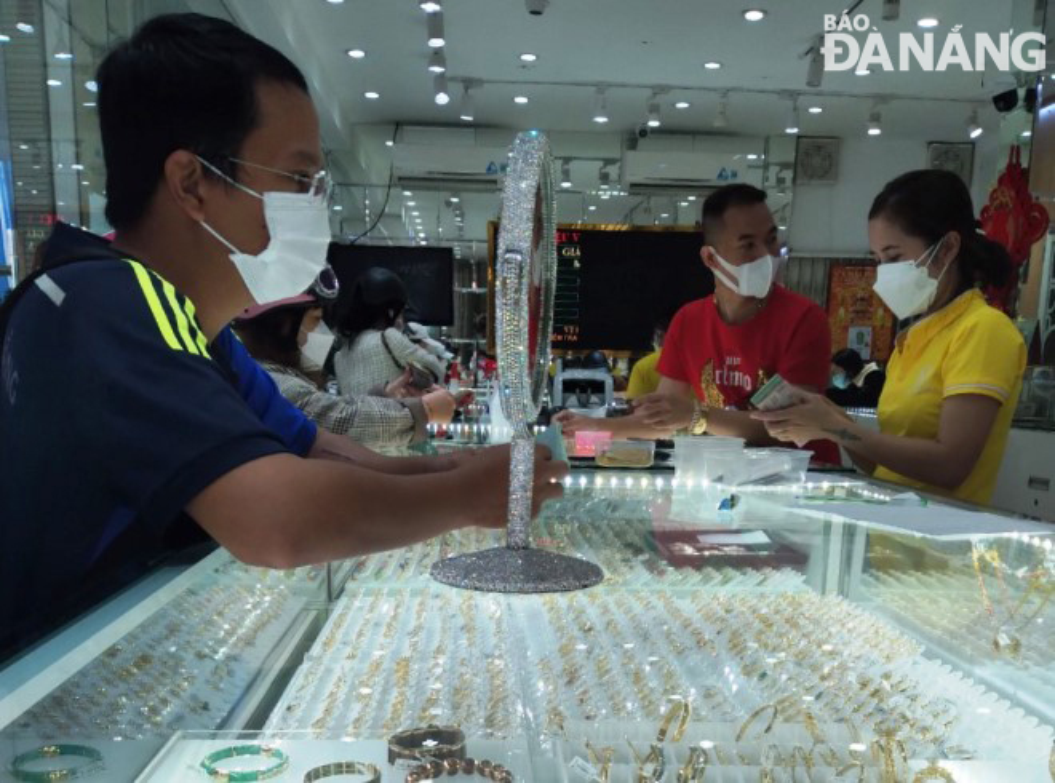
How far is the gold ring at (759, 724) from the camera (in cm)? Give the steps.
Endpoints: (774, 704), (739, 741)
Physical size ≈ 5.1 cm
Size in the image = √((774 − 739)² + (741 − 704)²) = 51 px
Focal length ≈ 800 px
Depth = focal length × physical size ÷ size in the image = 800 × 5.1 ÷ 51 = 80.0 cm
